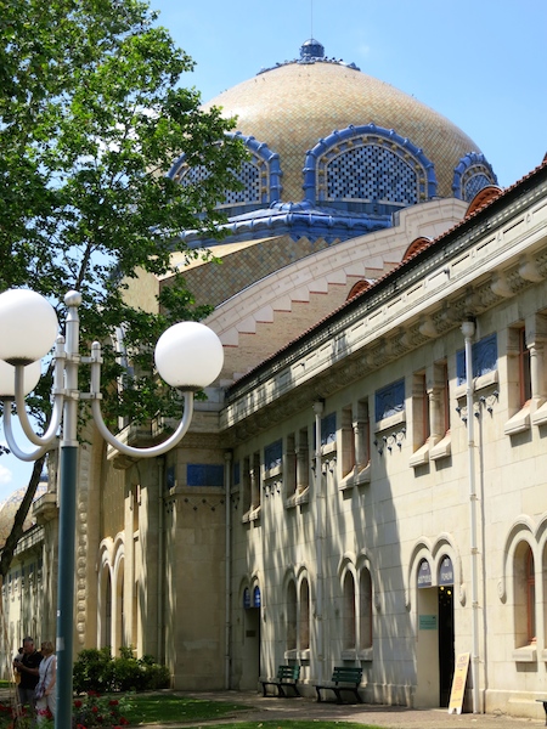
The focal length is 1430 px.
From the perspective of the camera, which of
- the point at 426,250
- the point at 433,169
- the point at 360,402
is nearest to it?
the point at 426,250

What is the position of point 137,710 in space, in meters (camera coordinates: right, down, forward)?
(-2.70, 6.90, 28.56)

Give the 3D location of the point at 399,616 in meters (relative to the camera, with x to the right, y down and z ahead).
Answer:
(2.33, 4.67, 26.50)

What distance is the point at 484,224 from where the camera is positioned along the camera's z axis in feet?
74.2

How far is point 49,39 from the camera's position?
3152 cm

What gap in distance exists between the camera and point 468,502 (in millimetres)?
23562

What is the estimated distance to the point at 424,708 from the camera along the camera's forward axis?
25.0 metres

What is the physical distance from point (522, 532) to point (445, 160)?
1061 inches

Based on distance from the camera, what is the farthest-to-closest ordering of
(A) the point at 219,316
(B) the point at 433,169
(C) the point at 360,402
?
(B) the point at 433,169
(A) the point at 219,316
(C) the point at 360,402

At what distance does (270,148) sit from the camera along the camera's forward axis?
45594 mm

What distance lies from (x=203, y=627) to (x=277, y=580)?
480cm

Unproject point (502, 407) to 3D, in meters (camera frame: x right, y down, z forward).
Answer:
(3.59, 0.68, 22.41)

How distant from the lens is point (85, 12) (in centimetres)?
3394

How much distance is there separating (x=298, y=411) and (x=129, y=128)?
760cm

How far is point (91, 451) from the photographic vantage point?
53031mm

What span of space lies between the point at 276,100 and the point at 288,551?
19.0m

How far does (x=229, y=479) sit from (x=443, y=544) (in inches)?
573

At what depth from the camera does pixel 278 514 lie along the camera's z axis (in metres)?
34.2

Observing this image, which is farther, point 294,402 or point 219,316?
point 219,316

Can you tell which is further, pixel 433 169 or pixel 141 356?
pixel 433 169

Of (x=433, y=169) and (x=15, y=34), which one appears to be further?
(x=433, y=169)

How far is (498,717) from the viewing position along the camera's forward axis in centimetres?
2148

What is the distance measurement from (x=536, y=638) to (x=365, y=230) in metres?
24.3
